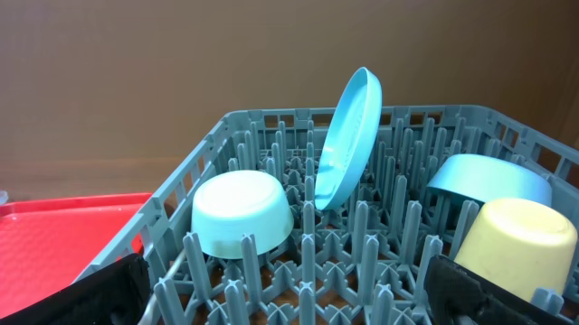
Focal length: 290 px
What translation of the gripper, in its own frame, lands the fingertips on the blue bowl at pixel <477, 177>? 189 millimetres right, then 64 millimetres down, then 187 millimetres forward
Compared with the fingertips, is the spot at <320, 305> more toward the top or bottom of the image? bottom
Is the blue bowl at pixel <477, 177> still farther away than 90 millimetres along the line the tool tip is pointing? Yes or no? yes
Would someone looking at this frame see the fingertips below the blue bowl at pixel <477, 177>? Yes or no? yes
